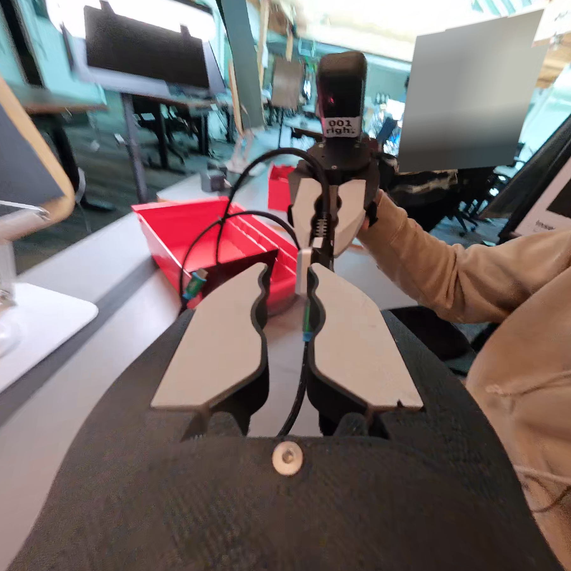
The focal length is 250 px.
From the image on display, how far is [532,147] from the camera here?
3.867 meters

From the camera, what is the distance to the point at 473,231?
3.235m

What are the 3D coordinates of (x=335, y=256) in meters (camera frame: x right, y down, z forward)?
(0.047, -0.028, 0.238)

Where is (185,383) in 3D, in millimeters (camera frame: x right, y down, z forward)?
(-27, 26, 68)

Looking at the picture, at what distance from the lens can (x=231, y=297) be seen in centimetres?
10.1

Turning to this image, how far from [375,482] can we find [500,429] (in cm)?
39.9

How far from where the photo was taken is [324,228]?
245 mm

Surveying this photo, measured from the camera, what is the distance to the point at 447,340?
0.476m

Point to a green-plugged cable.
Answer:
[306,318]

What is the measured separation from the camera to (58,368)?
0.338 metres

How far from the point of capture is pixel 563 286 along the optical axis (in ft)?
1.007

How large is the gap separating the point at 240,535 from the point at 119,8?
0.563 m

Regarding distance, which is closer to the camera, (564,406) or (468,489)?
(468,489)

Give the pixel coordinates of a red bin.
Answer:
[212, 235]

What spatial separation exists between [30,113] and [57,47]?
4.291 meters

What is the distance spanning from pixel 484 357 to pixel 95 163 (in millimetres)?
3892

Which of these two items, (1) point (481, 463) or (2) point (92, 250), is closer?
(1) point (481, 463)

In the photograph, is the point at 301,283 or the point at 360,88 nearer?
the point at 301,283

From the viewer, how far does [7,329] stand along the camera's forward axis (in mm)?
361
